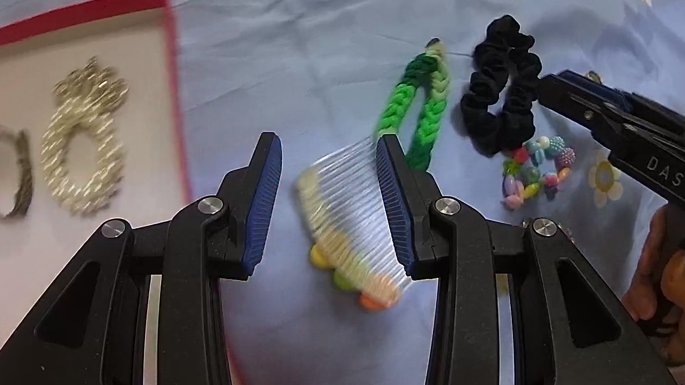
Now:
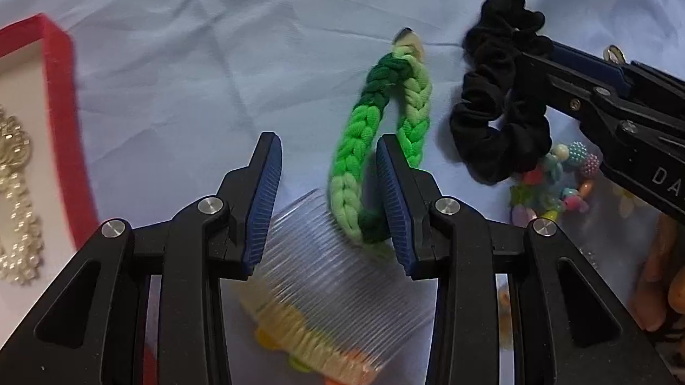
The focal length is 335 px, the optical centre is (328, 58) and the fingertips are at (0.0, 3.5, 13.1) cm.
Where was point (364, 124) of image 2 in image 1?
[404, 95]
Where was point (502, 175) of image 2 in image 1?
[496, 149]
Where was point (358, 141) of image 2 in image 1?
[399, 107]
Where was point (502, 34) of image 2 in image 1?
[501, 48]
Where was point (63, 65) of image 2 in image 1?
[167, 34]
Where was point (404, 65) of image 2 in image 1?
[432, 61]
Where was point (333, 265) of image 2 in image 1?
[373, 202]
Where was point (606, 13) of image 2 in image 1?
[590, 46]
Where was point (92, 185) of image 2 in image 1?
[185, 128]
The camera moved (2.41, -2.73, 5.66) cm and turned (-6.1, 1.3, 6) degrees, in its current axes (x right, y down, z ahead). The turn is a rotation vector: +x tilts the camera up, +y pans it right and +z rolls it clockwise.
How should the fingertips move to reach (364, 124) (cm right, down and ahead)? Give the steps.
Match in image 1: (404, 95)
Lens distortion: small
With the camera's turn undone = (404, 95) rotated by (6.1, -1.3, -6) degrees = (397, 51)
Disparity in y = 51 - 124 = -73 px
Pixels from centre = 51 - 58 = -7 px
Depth = (focal length * move down - pixels from centre * move ahead) / disparity = (335 * (-2.73) - (-7) * 5.66) / (-73) = (-914.55 - (-39.62)) / (-73) = -874.93 / (-73) = 12.0 cm
Right of the camera = (x - centre x) * depth / focal length = (364 - 328) * 12.0 / 335 = 1.3 cm
Down from the camera = (y - centre y) * depth / focal length = (124 - 58) * 12.0 / 335 = 2.4 cm
Offset = (right, down, depth) - fingertips = (1.3, 2.4, 12.0) - (0.0, 3.5, 13.1) = (1.3, -1.1, -1.1) cm
Between the fingers? maybe
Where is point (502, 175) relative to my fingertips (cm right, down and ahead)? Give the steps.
Match in image 1: (496, 149)
Lens distortion: large, but it mostly cancels out here
With the camera's turn undone = (496, 149) rotated by (6.1, -1.3, -6) degrees = (490, 94)
Disparity in y = 94 - 175 = -81 px
Pixels from centre = 94 - 58 = 36 px
Depth = (focal length * move down - pixels from centre * move ahead) / disparity = (335 * (-2.73) - 36 * 5.66) / (-81) = (-914.55 - 203.76) / (-81) = -1118.31 / (-81) = 13.8 cm
Right of the camera: about 8.3 cm
Down from the camera: about 5.6 cm
Offset = (right, down, depth) - fingertips = (8.3, 5.6, 13.8) - (0.0, 3.5, 13.1) = (8.3, 2.1, 0.7) cm
Between the fingers? no
